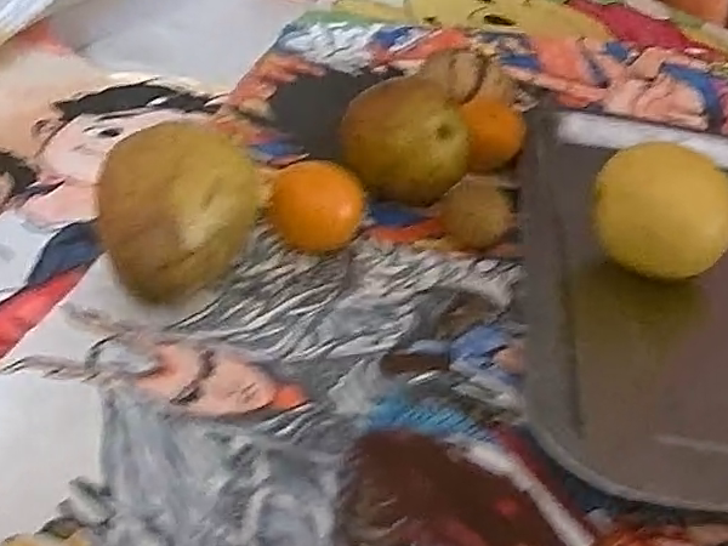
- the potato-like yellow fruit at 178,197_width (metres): 0.06
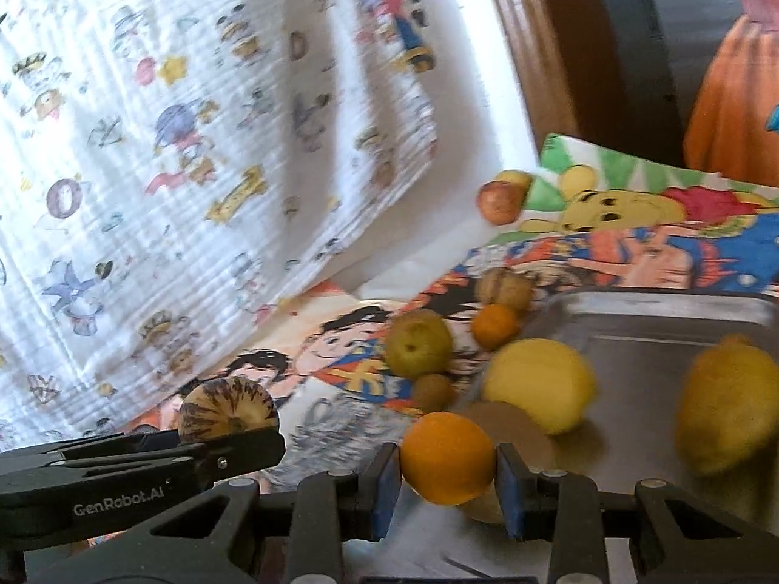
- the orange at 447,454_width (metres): 0.03
